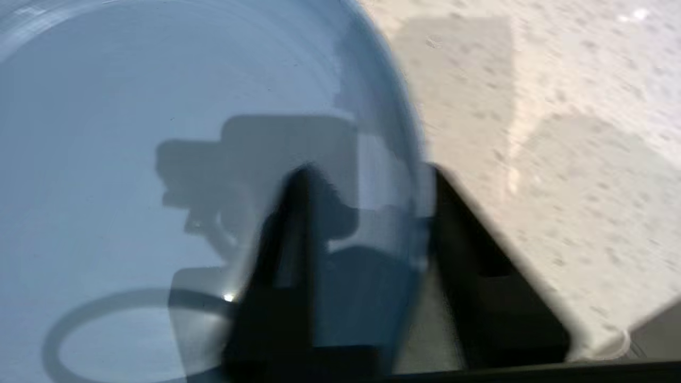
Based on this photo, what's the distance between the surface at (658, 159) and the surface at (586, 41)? 5.2 cm.
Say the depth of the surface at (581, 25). 13.0 cm.
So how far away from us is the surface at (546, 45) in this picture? 13.0 cm.
